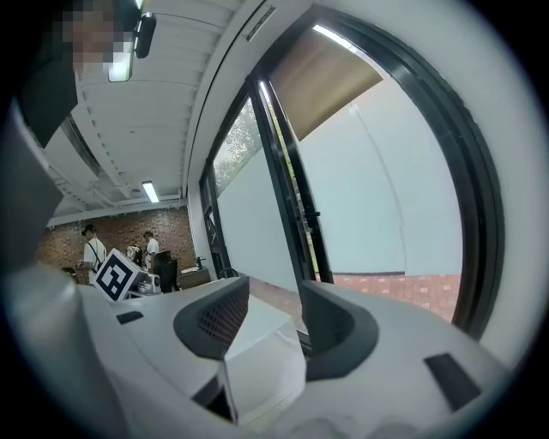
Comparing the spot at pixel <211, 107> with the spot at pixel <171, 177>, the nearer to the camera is the spot at pixel <211, 107>.
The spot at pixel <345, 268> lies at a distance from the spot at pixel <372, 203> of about 349 mm.
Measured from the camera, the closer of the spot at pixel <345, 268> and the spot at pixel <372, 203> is the spot at pixel <372, 203>.
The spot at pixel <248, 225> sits 1233 mm from the camera.
